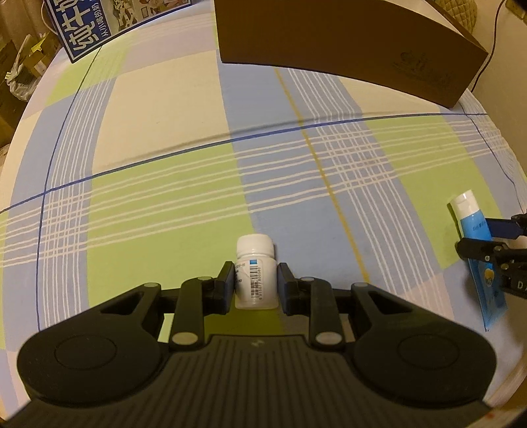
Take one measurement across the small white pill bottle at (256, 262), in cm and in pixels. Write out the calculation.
True size ≈ 4.7 cm
Edges: (256, 233), (256, 309)
Size in the image = 309 − 233 = 76 px
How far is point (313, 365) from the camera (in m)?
0.050
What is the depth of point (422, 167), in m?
0.215
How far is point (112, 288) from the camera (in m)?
0.163
